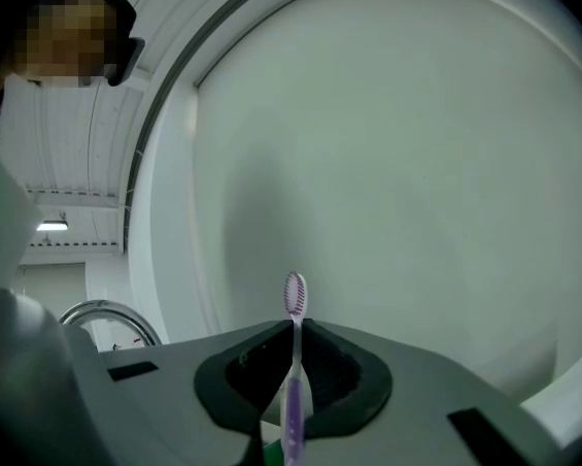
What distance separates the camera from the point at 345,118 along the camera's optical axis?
0.249 metres

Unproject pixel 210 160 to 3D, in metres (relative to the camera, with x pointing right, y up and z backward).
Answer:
(-0.299, 0.271, -0.521)

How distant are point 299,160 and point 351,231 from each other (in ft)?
0.582

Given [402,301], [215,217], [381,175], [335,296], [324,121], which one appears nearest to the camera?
[402,301]

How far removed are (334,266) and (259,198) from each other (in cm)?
22.6

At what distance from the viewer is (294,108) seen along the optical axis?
1.047 feet

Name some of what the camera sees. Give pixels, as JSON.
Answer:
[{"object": "purple toothbrush", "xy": [294, 410]}]

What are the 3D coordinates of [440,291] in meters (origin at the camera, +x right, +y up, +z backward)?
(0.207, -0.079, -0.154)

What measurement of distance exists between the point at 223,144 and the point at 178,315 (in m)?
0.558

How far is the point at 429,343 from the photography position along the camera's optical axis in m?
0.149

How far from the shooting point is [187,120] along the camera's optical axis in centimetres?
69.3

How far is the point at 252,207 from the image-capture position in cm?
36.4

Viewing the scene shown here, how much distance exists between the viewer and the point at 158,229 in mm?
414

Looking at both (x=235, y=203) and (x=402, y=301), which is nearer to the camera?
(x=402, y=301)

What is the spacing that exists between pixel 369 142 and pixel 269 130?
253 millimetres

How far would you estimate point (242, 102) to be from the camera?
450 mm

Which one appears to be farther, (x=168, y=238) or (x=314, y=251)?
(x=168, y=238)

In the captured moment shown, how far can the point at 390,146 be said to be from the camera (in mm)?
205
